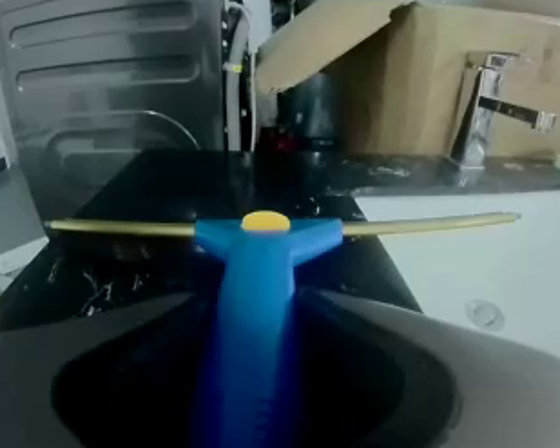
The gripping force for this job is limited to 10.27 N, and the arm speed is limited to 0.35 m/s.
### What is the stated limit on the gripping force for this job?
The gripping force is limited to 10.27 N.

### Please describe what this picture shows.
A blue tool with two thin yellowish arms and a yellow round cap extends over a dark, glossy counter, with a metal panel, a cardboard box, and a white sink with a chrome faucet around it.

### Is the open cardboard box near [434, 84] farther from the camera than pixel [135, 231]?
yes

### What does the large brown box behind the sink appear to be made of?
Corrugated cardboard

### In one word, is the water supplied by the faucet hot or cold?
The photo does not allow me to tell.

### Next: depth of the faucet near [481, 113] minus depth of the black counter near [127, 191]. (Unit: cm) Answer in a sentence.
Relative to the camera, the faucet near [481, 113] is deeper than the black counter near [127, 191] by 4.7 cm.

